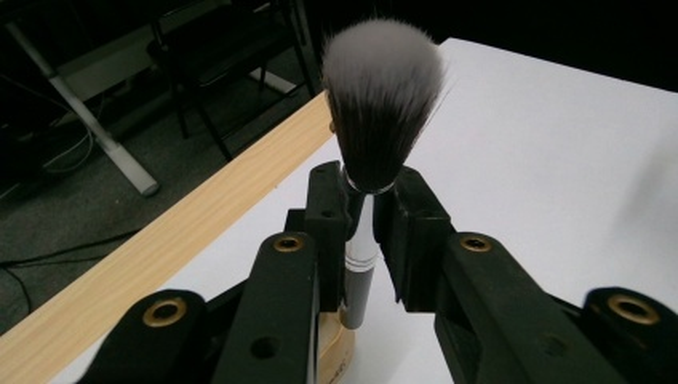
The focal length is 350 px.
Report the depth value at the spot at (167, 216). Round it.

approximately 42 cm

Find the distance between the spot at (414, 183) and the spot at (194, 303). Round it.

approximately 6 cm

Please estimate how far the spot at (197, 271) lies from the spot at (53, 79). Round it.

approximately 127 cm

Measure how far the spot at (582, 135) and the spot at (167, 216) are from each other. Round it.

approximately 50 cm

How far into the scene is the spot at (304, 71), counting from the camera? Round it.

approximately 133 cm

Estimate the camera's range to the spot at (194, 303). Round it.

approximately 6 cm

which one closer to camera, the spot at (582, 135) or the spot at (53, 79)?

the spot at (582, 135)

